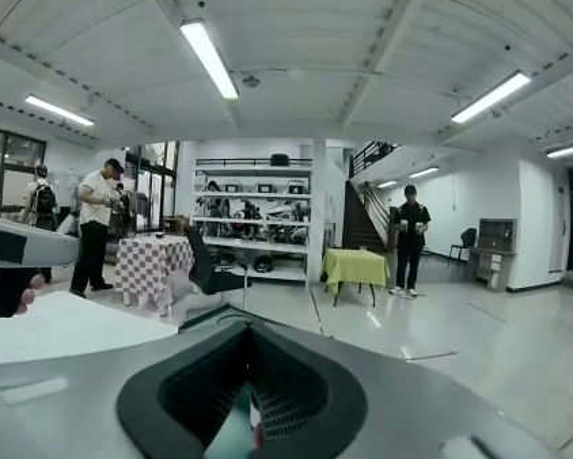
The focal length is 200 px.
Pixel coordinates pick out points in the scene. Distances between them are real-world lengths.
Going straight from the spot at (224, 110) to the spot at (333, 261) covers two hundred seventy-six centimetres.
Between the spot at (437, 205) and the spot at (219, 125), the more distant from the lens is the spot at (437, 205).
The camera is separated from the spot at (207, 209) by three hundred seventy-five centimetres.
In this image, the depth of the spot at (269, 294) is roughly two hundred eighty-six centimetres.
